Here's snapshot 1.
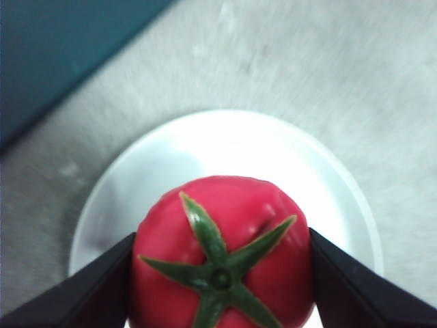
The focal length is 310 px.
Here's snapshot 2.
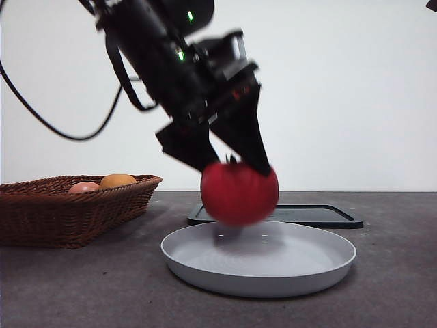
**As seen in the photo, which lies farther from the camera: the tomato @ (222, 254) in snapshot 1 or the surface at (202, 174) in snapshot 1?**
The surface at (202, 174) in snapshot 1

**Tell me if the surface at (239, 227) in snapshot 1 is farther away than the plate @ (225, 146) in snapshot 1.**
No

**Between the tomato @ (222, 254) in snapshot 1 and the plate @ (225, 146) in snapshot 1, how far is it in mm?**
121 millimeters

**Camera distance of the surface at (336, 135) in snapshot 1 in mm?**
248 millimeters

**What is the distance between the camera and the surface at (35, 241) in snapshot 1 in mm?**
181 millimeters

